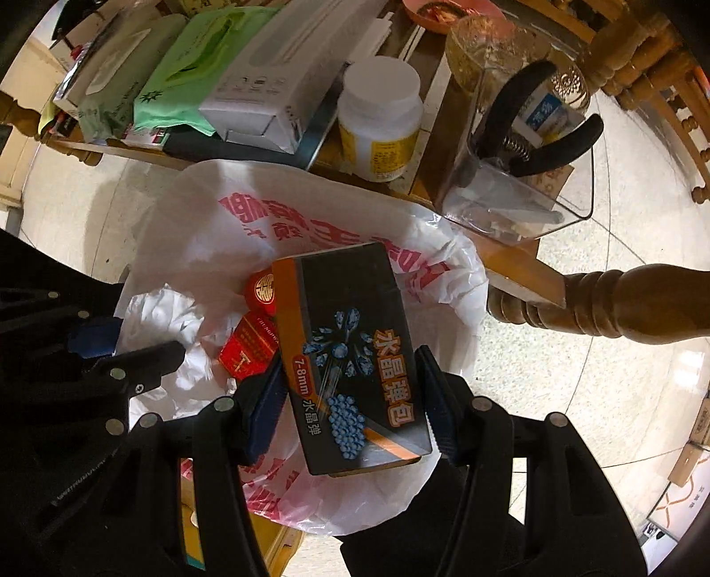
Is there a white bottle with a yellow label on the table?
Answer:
Yes, a white bottle with a yellow label is standing on the table.
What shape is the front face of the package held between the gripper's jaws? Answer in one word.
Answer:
Rectangular
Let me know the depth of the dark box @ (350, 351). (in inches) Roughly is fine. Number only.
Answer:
4
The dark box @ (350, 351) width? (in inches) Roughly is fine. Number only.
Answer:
2
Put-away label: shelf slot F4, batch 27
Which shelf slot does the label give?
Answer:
The label gives shelf slot F4.
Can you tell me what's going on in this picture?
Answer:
A black gripper holds a dark box with orange Chinese lettering over a white plastic bag with red printing, beside a wooden table cluttered with packs, a white bottle and a clear container.
